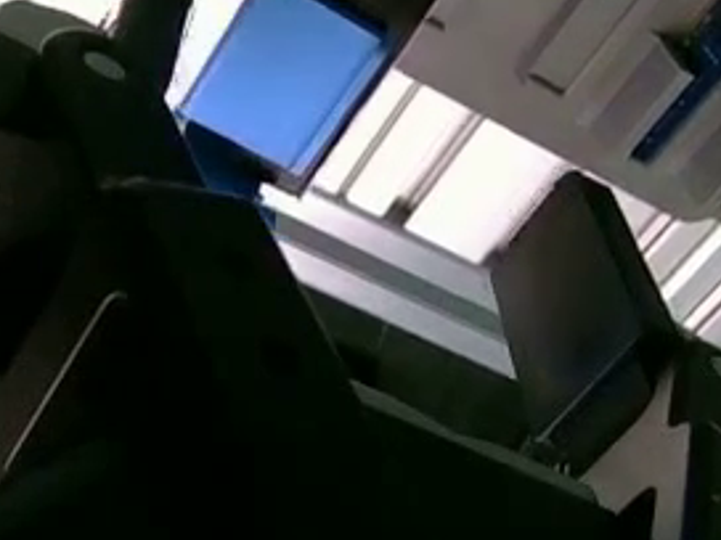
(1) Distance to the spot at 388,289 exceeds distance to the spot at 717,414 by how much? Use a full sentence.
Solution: In this image, the spot at 388,289 is behind the spot at 717,414 by roughly 261 mm.
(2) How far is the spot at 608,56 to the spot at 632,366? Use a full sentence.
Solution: The 3D distance between the spot at 608,56 and the spot at 632,366 comes to 202 mm.
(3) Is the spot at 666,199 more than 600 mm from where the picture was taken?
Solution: No.
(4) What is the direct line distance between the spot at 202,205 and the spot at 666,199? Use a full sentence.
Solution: Going straight from the spot at 202,205 to the spot at 666,199 covers 285 mm.
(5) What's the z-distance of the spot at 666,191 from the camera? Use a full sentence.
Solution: The distance between the lens and the spot at 666,191 is 347 mm.
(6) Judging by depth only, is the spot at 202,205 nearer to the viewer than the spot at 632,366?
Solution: Yes.
